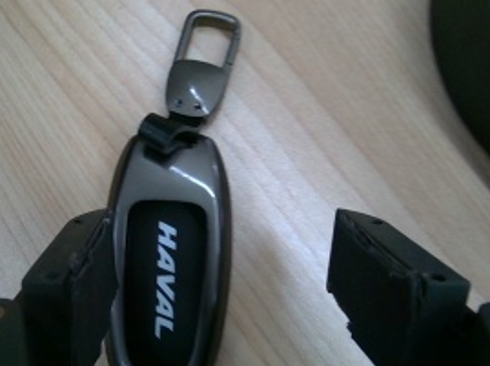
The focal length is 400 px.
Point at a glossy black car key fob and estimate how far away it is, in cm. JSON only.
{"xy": [168, 201], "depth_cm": 12.3}
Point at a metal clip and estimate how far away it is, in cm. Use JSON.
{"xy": [199, 79], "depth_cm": 13.7}
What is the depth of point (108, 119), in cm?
14.6
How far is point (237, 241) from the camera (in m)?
0.141
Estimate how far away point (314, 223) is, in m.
0.141
